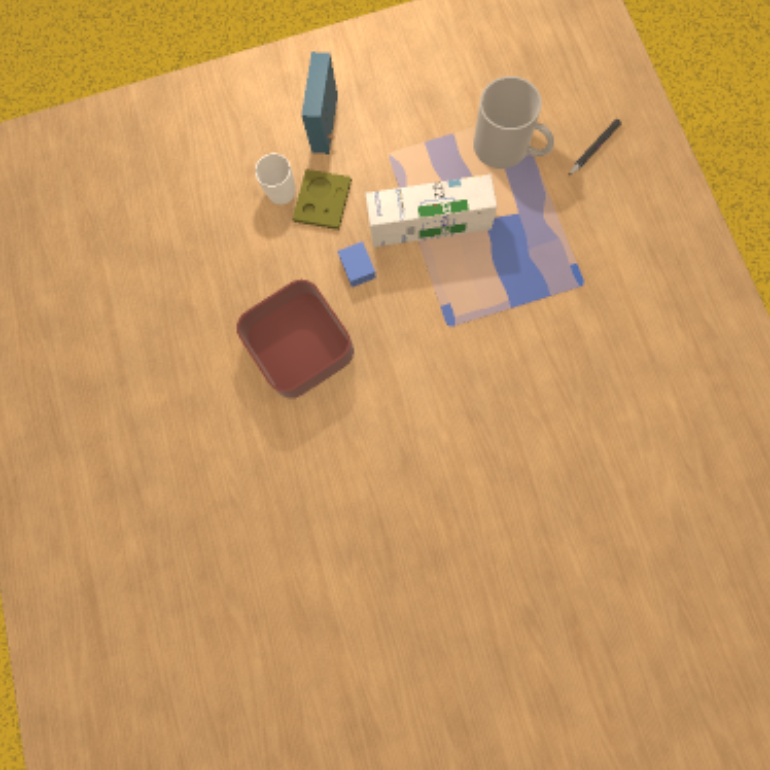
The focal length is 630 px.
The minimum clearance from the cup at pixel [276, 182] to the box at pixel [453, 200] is 4.8 inches.
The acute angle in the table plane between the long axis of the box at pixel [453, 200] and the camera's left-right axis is 8 degrees.
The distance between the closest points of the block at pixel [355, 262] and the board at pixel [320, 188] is 1.7 inches.
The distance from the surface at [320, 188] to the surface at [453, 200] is 8.9 inches.
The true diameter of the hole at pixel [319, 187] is 1.5 inches.
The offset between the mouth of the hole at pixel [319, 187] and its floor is 0.2 inches.
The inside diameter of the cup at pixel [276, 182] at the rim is 2.0 inches.
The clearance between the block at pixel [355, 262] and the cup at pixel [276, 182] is 4.9 inches.
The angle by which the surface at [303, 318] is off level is 0 degrees.
